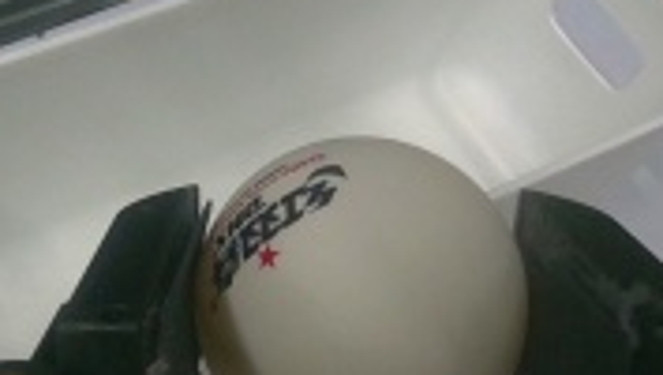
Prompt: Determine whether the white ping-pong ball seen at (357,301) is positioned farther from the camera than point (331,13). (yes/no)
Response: no

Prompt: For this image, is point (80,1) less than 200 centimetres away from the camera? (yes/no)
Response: yes

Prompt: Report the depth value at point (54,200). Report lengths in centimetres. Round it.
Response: about 27 centimetres

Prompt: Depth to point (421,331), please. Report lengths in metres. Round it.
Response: about 0.08 metres

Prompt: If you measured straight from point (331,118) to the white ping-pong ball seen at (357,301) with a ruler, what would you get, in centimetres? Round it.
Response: about 25 centimetres

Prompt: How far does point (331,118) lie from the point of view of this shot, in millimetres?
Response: about 326 millimetres

